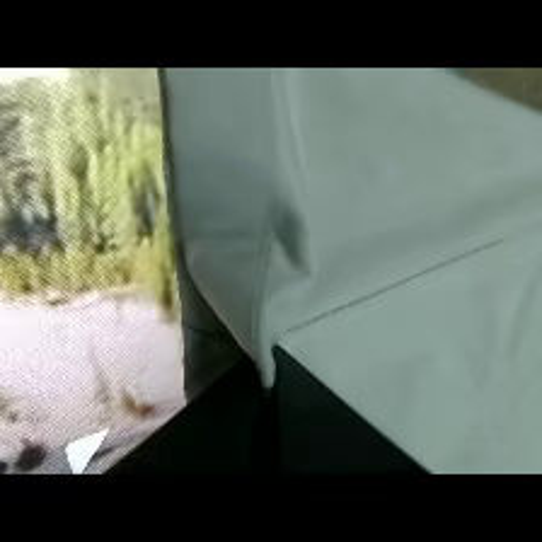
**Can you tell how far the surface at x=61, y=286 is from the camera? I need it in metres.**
approx. 0.177 metres

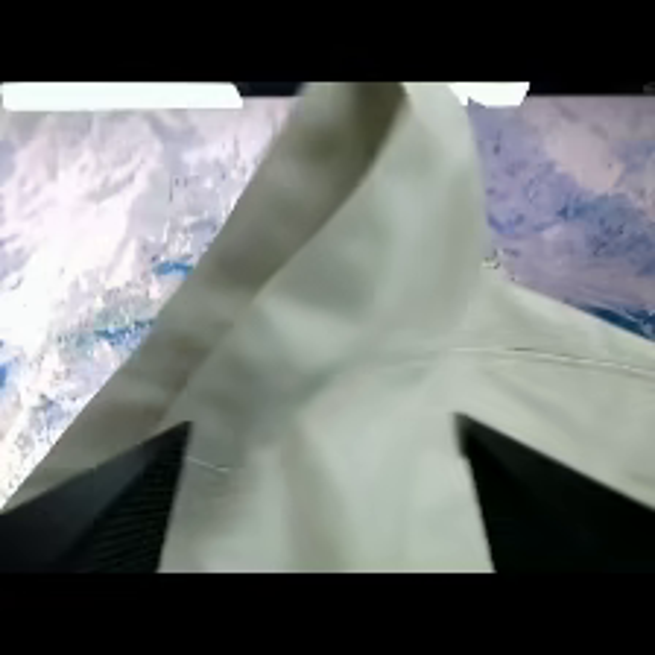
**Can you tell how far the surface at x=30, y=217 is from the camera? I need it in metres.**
approx. 0.492 metres

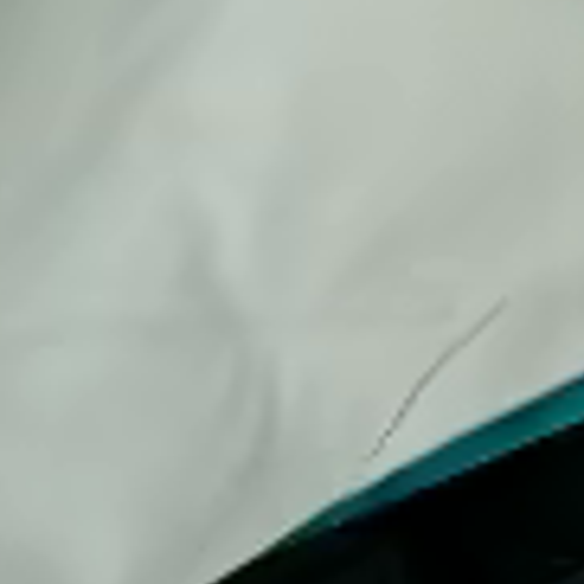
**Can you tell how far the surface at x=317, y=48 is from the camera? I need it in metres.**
approx. 0.365 metres

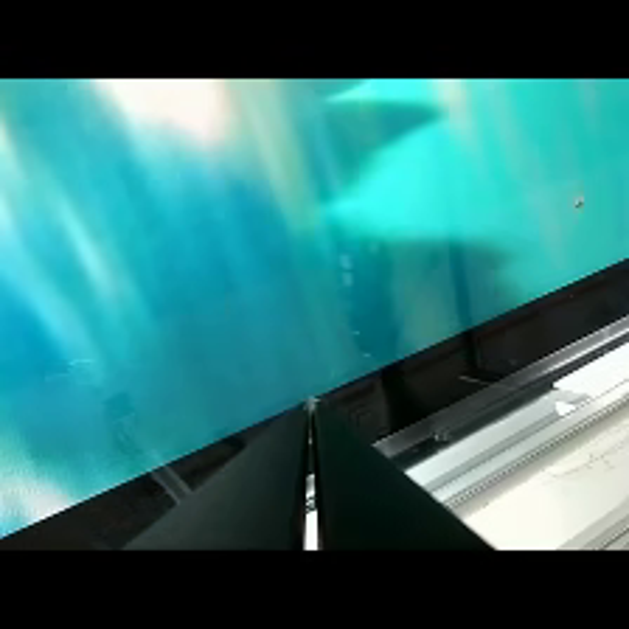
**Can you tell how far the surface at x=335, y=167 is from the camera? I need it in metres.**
approx. 0.355 metres

